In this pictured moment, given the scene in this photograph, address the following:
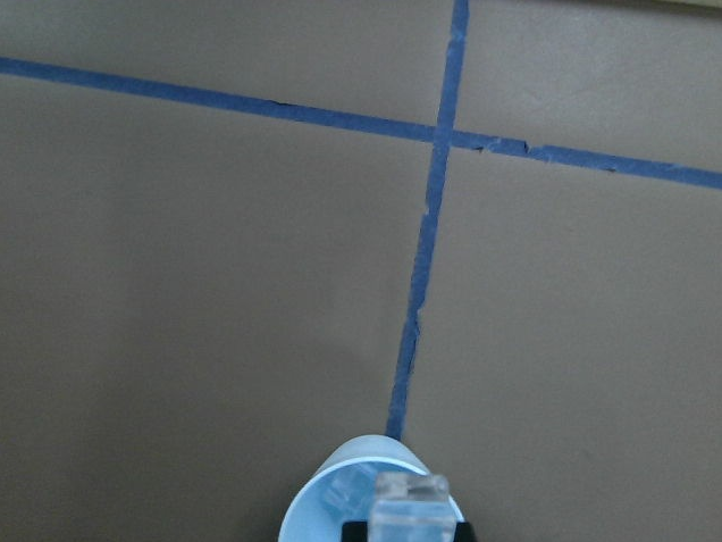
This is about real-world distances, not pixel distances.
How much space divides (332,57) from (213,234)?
4.75 inches

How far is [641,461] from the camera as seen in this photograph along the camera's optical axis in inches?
11.20

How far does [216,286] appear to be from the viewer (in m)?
0.29

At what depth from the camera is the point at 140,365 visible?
290 mm

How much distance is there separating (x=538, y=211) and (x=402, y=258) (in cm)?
8.0

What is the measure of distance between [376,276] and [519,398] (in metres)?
0.10

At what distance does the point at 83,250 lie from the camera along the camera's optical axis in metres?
0.29

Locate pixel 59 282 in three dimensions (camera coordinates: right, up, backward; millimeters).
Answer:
(-168, -6, -293)

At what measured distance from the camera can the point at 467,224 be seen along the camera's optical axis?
292mm

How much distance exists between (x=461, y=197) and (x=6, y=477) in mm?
294

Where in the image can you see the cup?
[305, 517]

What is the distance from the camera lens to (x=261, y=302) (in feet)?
0.95

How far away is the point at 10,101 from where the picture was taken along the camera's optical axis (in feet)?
0.98

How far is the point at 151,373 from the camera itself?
0.950 feet

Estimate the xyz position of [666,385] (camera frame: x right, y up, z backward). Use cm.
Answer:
(16.8, -6.3, -28.7)
